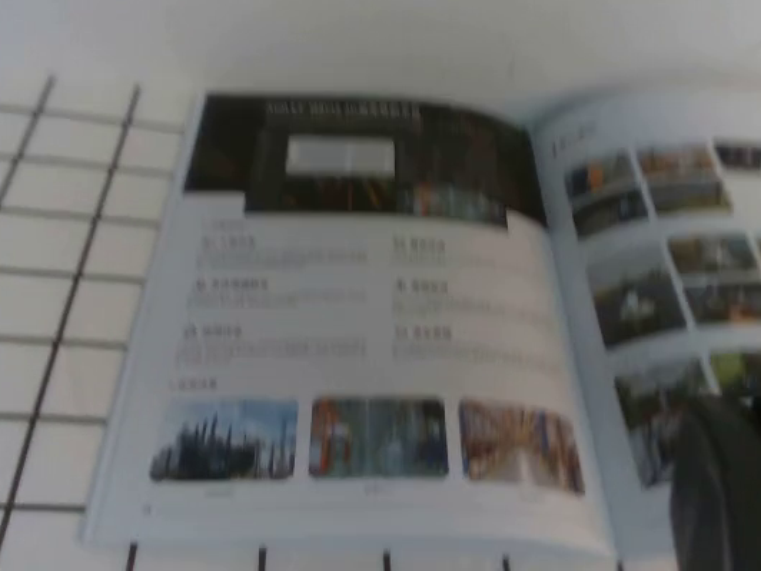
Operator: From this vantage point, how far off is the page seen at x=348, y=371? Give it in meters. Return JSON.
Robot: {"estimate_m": 0.386}
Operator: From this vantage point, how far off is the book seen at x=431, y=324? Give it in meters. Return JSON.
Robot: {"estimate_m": 0.409}
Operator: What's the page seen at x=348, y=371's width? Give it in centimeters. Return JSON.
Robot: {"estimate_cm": 20.4}
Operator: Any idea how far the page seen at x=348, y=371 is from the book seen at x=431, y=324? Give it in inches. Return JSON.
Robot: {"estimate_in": 1.9}
